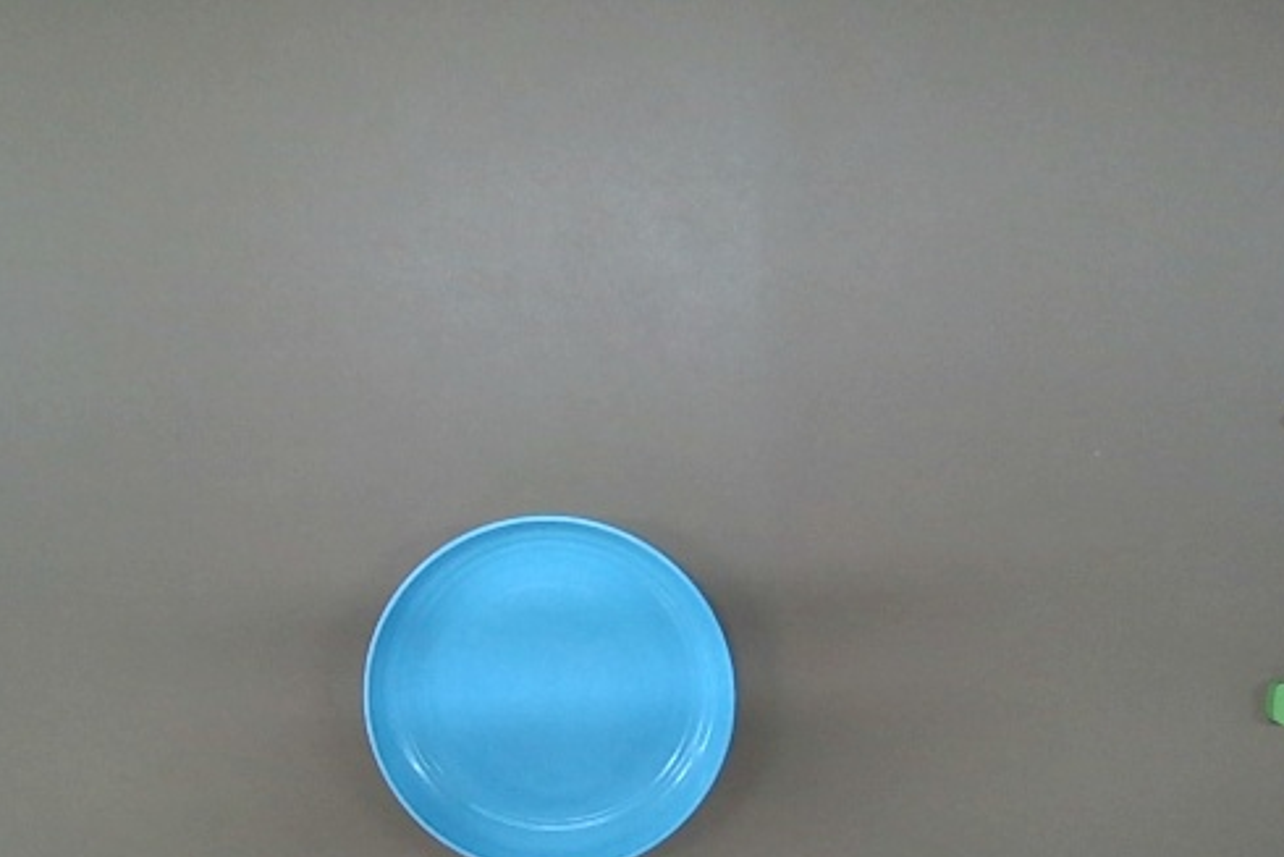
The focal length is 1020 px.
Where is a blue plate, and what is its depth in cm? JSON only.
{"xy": [551, 677], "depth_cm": 55.7}
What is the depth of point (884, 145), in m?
0.53
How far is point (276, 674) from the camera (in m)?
0.57
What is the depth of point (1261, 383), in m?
0.53
